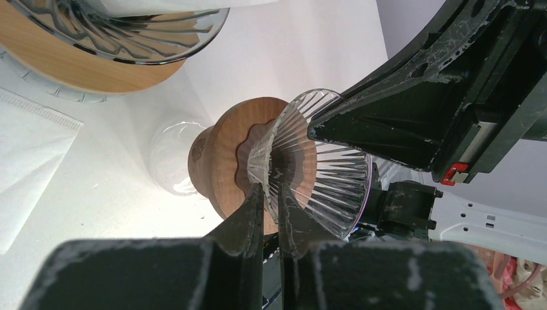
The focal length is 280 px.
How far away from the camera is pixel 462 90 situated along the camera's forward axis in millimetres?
134

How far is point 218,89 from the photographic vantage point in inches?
13.08

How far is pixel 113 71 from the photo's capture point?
16.5cm

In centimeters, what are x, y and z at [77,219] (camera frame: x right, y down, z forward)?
(-17.6, 5.7, 24.5)

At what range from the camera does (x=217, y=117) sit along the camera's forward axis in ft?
1.093

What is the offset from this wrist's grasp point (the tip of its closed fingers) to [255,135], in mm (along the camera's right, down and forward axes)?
(-12, -32, 44)

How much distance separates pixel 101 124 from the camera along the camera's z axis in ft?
0.834

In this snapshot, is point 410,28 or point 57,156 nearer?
point 57,156

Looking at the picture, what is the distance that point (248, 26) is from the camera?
0.358 metres

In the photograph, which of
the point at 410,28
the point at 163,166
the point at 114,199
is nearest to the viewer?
the point at 114,199

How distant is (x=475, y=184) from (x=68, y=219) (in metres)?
0.783

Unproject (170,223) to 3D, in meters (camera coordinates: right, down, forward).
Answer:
(-0.114, 0.073, 0.301)

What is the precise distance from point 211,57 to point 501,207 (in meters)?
0.722

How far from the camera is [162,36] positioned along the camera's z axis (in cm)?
15.0

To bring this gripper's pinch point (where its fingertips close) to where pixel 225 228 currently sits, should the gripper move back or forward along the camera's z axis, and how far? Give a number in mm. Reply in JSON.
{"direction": "back", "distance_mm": 64}

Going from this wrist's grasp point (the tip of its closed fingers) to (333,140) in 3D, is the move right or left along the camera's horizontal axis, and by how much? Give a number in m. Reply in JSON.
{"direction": "right", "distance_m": 0.042}

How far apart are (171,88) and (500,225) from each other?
0.434m

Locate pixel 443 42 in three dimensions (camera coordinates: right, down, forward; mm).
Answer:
(81, -54, 131)

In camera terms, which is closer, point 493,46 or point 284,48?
point 493,46

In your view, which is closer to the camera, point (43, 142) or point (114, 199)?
point (43, 142)

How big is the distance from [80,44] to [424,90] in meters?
0.162

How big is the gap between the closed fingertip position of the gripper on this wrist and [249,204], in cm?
4.2

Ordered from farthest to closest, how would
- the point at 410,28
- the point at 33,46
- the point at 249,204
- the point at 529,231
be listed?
the point at 410,28
the point at 529,231
the point at 33,46
the point at 249,204

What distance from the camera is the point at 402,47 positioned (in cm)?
62.3

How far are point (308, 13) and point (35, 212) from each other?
1.381 feet

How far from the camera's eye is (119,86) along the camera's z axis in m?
0.169

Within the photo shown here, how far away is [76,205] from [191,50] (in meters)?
0.194
